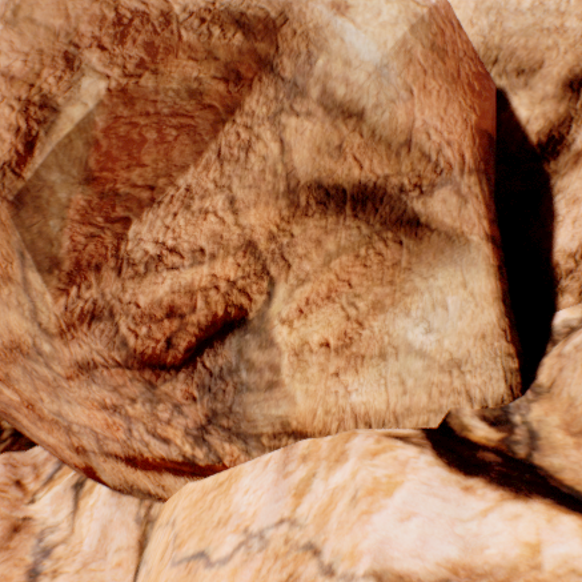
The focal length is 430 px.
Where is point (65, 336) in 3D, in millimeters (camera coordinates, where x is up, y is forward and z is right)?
(-462, 4482, -2377)

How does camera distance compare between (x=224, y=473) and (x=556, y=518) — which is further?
(x=224, y=473)

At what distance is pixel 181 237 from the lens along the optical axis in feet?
14.7

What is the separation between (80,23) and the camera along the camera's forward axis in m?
3.98

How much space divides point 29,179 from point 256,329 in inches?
106

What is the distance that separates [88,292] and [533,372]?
4.97 metres

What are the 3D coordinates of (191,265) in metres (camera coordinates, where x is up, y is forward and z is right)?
(0.28, 4.48, -1.06)

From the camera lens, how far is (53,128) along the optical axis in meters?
3.98

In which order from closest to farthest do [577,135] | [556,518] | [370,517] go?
[556,518] < [370,517] < [577,135]

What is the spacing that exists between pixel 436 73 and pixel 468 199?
1.36 meters

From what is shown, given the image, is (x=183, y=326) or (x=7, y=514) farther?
(x=7, y=514)

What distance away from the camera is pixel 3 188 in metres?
4.00

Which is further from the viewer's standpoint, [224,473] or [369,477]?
[224,473]

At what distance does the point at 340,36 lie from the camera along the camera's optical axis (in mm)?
4225

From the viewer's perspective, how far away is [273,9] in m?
4.24

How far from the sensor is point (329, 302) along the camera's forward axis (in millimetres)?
4581

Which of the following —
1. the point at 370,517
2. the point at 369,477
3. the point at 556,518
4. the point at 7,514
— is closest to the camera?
the point at 556,518

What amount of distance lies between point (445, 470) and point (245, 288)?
2446 mm

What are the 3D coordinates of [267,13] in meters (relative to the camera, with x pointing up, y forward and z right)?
(2.91, 4.24, -0.25)

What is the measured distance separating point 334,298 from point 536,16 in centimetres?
456

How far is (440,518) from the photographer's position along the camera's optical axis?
301cm

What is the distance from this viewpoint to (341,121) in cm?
444

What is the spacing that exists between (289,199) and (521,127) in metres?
3.15
